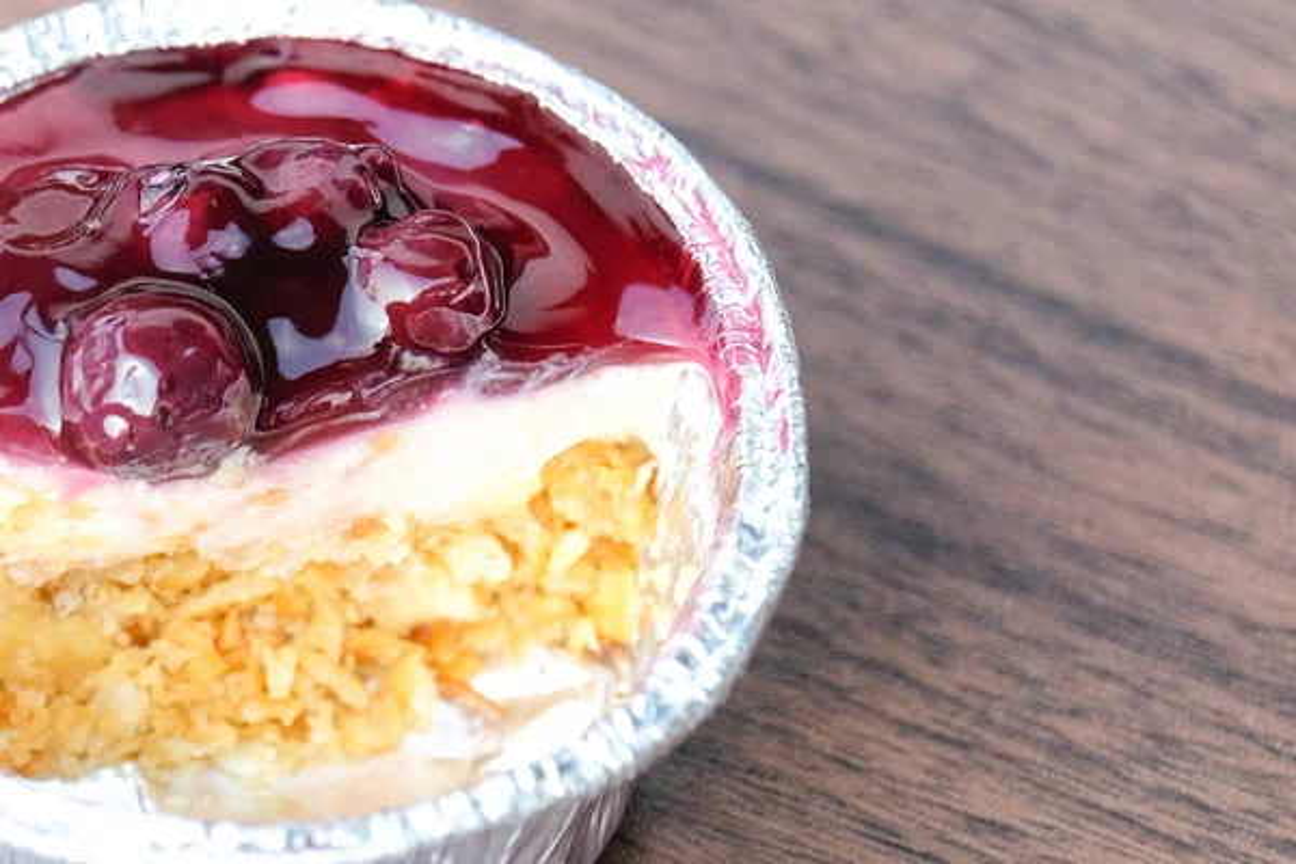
Figure out whether the whole blueberry at column 158, row 381 or the surface at column 618, row 467 is nearer the camera.
whole blueberry at column 158, row 381
How far is the surface at column 158, row 100 from me, looking through this camera in centimetres?
15.4
What is the Euclidean distance between the whole blueberry at column 158, row 381 and the surface at column 430, row 126 in centimetres?
3.2
Based on this photo, what's the distance between the surface at column 158, row 100 and the surface at column 618, row 467 in centimetres?
4.2
